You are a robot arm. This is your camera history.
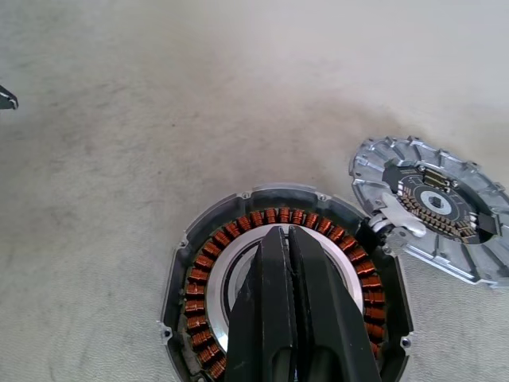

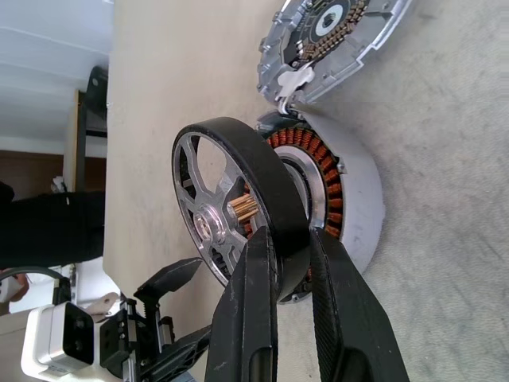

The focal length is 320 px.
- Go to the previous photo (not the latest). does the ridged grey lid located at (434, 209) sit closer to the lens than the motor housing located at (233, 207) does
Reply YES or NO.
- NO
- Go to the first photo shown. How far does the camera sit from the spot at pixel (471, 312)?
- The spot at pixel (471, 312) lies at roughly 134 mm from the camera.
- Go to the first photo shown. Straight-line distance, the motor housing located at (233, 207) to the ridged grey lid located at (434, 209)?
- The direct distance between the motor housing located at (233, 207) and the ridged grey lid located at (434, 209) works out to 100 mm.
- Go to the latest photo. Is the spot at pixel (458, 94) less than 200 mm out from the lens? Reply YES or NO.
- YES
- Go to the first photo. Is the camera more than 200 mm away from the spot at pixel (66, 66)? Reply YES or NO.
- YES
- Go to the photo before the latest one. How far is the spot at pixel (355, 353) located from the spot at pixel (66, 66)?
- The distance from the spot at pixel (355, 353) to the spot at pixel (66, 66) is 281 mm.
